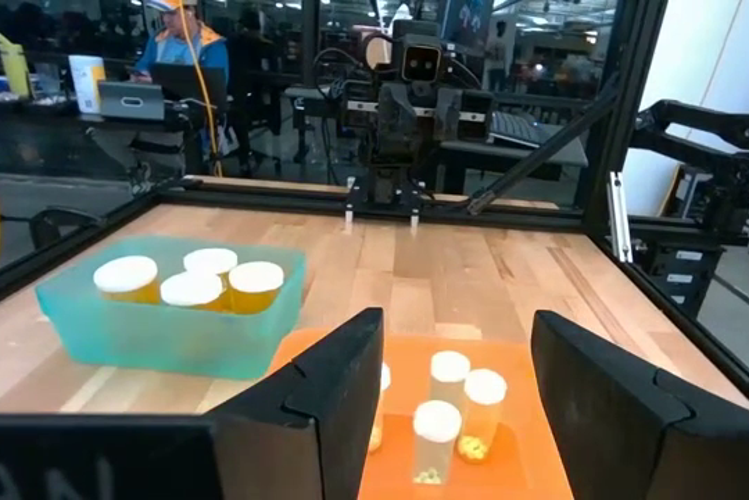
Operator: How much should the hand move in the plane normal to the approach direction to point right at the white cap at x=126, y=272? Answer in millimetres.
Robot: In gripper coordinates, pointing the fingers straight at the white cap at x=126, y=272 calls for a shift of 255 millimetres to the left and 86 millimetres down.
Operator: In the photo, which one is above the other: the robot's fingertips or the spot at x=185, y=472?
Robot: In the photo, the robot's fingertips are above the spot at x=185, y=472.
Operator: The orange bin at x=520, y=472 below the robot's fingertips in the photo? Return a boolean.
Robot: True.
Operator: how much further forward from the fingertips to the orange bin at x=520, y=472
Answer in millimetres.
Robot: Approx. 145 millimetres.
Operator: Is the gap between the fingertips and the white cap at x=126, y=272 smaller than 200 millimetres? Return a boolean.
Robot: False
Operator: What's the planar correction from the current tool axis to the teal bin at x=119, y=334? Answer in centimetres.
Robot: Aligning the claw with the teal bin at x=119, y=334 in the gripper's frame takes 24.8 centimetres to the left and 12.4 centimetres down.
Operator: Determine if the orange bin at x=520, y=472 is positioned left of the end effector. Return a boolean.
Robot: False
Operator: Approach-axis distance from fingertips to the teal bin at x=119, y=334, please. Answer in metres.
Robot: 0.213 metres in the pointing direction.
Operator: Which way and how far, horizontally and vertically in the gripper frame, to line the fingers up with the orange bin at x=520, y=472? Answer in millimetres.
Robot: Go 61 millimetres to the right and 194 millimetres down.
